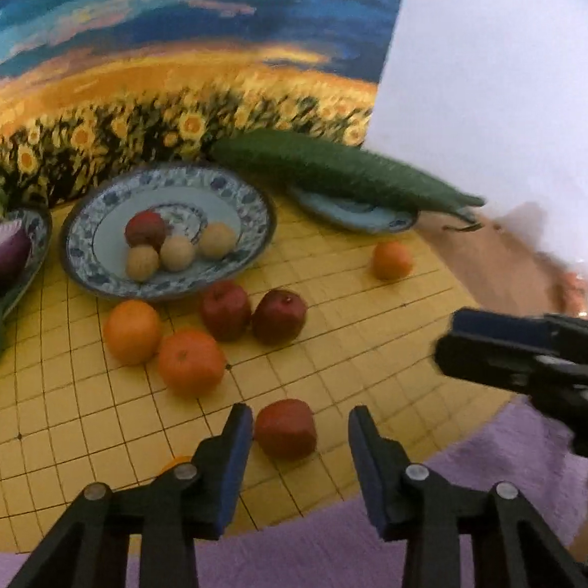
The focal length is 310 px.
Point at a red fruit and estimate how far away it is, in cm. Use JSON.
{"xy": [225, 310], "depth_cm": 16.4}
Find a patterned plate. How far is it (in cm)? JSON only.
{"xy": [192, 196], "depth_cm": 24.4}
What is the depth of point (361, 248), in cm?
25.8
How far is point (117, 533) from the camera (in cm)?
5.6
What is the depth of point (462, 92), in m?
0.253
